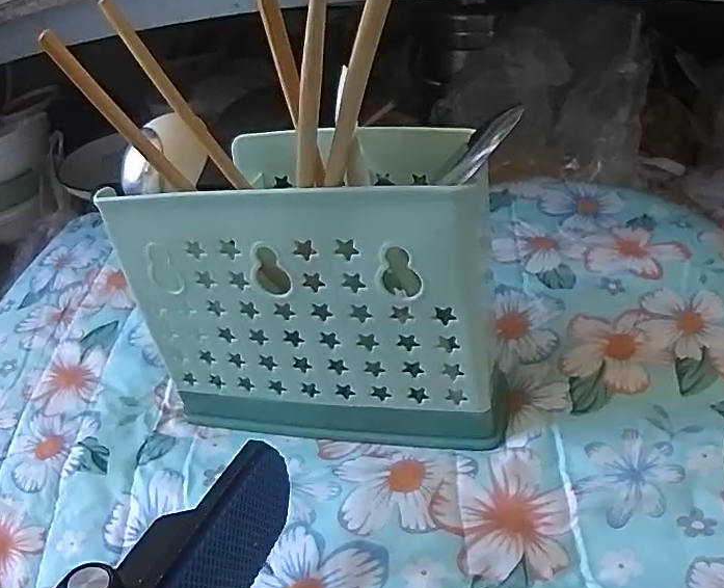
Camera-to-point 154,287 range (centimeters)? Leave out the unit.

30.7

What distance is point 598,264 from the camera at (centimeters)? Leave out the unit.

40.0

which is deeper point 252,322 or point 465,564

point 252,322

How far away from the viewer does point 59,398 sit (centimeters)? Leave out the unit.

37.9

